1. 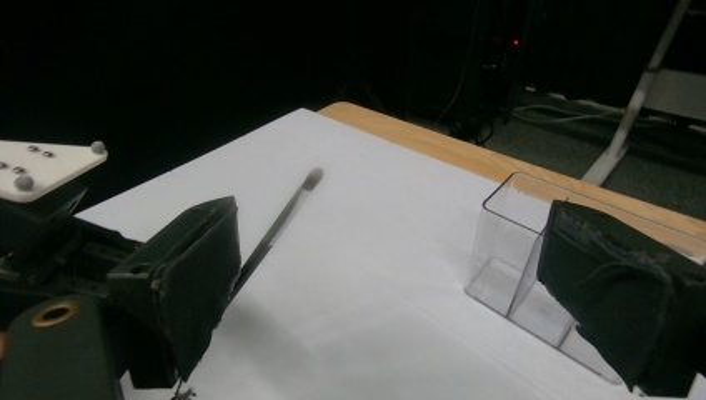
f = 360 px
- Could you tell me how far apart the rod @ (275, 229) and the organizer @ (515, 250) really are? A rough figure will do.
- 25 cm
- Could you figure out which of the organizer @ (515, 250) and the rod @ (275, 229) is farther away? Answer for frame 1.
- The rod
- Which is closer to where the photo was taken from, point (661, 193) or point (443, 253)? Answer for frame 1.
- Point (443, 253)
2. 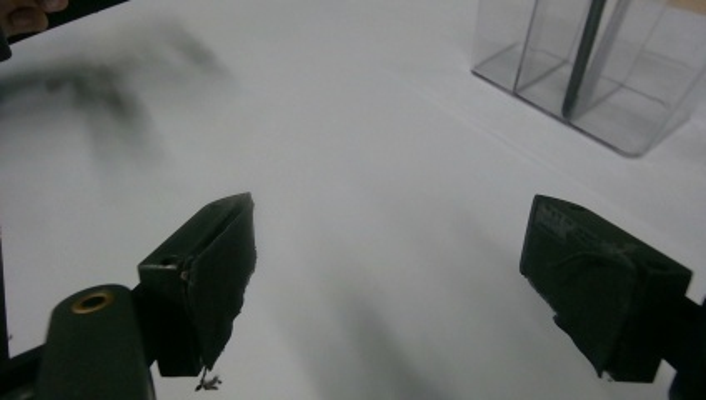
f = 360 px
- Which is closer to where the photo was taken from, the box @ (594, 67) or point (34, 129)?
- The box @ (594, 67)
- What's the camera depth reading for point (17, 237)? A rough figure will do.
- 23 cm
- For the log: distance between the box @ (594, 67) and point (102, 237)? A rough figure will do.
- 30 cm
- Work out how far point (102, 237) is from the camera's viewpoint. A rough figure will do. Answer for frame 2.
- 22 cm
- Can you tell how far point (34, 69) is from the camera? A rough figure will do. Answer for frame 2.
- 38 cm
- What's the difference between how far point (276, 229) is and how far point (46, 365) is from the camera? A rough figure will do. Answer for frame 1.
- 35 cm
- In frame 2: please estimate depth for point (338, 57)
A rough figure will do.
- 31 cm
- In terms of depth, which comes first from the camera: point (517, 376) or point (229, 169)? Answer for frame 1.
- Point (517, 376)
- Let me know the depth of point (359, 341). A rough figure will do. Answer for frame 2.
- 16 cm
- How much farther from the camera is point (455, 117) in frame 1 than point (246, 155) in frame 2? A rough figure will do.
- 144 cm
